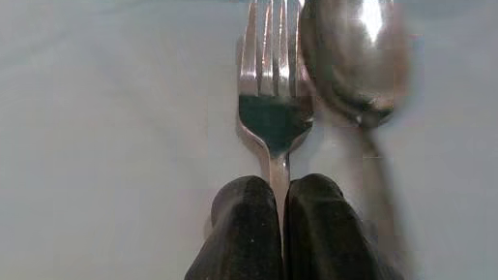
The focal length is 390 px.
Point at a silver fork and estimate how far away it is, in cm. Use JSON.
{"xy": [276, 112], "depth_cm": 12.3}
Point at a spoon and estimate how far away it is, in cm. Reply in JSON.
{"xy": [353, 33], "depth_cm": 12.5}
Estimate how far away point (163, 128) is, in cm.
11.9
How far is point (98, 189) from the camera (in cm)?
10.7
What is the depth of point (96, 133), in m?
0.118
